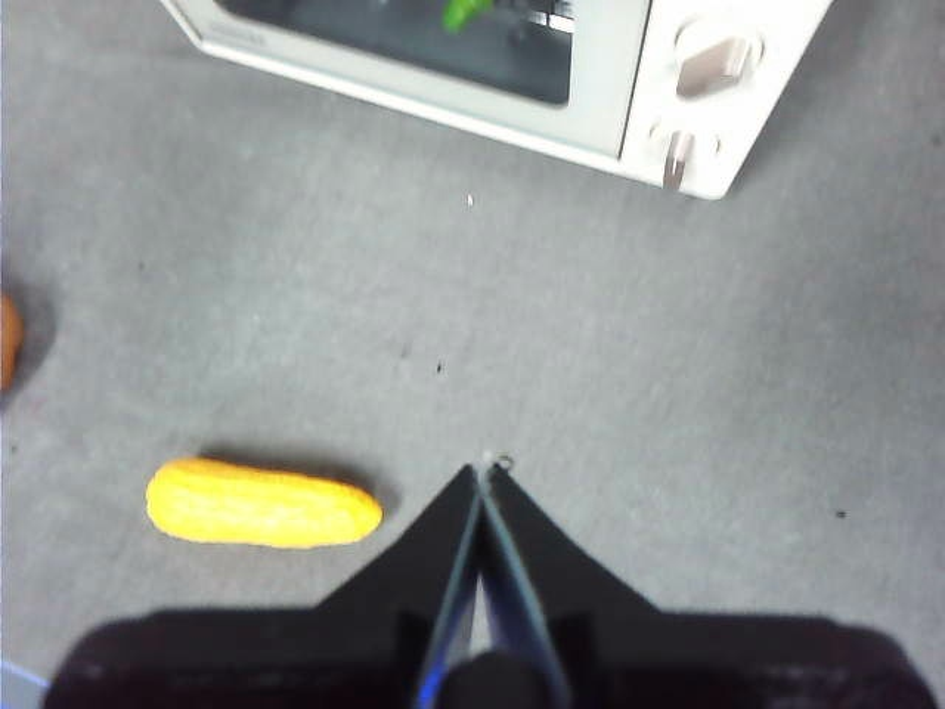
### What's the actual width across the corn at (263, 502)? Report lengths in cm.
~4.1 cm.

### How far does the oven at (591, 59) lie from the point of view of this shot? Report lengths in cm.
~32.2 cm.

### how long the corn at (263, 502) in real life
Report lengths in cm.
~13.4 cm.

